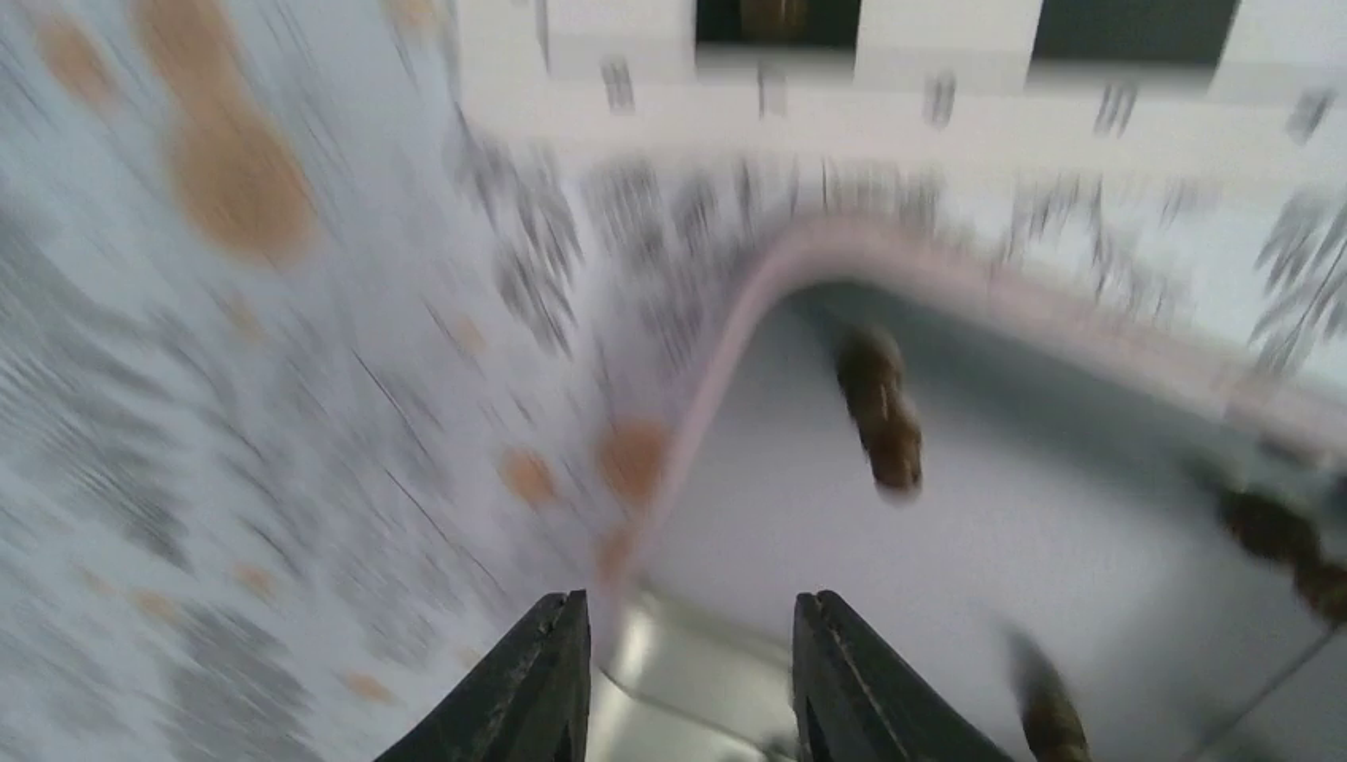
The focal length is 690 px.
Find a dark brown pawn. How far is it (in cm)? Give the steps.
Position in the image: (1274, 532)
Edges: (1261, 558), (1279, 502)
Size in pixels = √((1279 − 1261)² + (558 − 502)²) = 59 px
Real size ≈ 1.5 cm
Distance = focal length × real size / size in pixels = 690 × 1.5 / 59 = 17.5 cm
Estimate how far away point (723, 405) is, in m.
0.195
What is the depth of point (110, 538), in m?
0.270
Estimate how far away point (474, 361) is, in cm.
20.5
